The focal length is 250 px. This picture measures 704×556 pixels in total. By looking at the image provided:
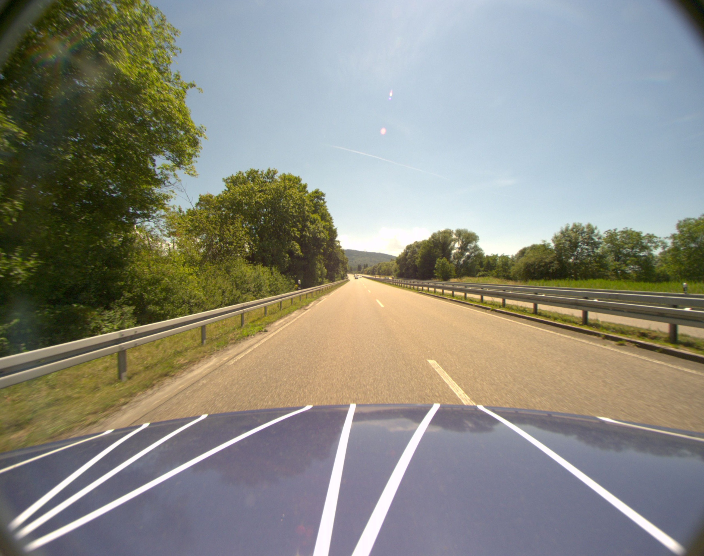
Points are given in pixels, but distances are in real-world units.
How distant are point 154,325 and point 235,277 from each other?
617 cm

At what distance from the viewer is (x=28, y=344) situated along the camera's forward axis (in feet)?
15.8

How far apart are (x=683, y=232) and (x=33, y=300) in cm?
5954

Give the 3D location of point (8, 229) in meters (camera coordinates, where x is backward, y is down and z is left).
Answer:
(-3.90, -0.80, 5.45)

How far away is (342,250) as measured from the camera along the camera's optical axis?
61.2m

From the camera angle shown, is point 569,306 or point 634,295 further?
point 634,295

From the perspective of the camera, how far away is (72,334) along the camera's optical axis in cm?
536

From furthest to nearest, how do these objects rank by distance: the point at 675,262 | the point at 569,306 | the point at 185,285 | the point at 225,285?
the point at 675,262
the point at 225,285
the point at 185,285
the point at 569,306

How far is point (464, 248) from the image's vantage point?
259 ft

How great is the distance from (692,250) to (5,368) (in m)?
60.9

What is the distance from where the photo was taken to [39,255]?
4.56 metres

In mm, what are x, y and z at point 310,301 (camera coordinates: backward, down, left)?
(-16245, 1383, 2833)

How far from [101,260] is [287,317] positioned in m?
5.78

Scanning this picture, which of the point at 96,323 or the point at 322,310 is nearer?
the point at 96,323

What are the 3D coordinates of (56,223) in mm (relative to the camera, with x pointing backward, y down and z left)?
(-5344, -1228, 6428)

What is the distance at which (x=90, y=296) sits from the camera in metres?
6.32

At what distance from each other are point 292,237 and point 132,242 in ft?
59.9

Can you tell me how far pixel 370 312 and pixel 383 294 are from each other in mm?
10293

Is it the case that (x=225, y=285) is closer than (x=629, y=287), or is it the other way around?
(x=225, y=285)

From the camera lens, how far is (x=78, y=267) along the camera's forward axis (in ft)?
18.1

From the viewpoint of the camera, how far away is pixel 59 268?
5.21 meters

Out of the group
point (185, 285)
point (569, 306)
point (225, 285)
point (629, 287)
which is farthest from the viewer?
point (629, 287)

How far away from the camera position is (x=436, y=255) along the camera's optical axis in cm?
7761
